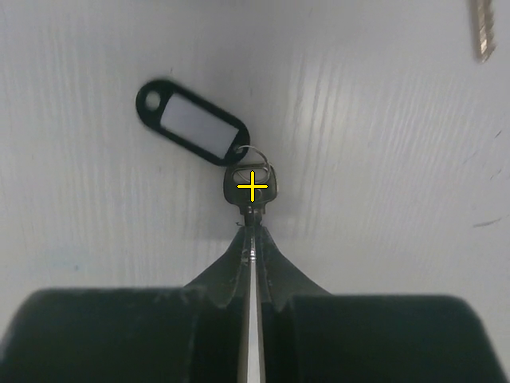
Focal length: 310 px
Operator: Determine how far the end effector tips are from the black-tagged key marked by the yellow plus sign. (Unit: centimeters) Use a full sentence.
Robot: The black-tagged key marked by the yellow plus sign sits 2.5 centimetres from the gripper's fingertips.
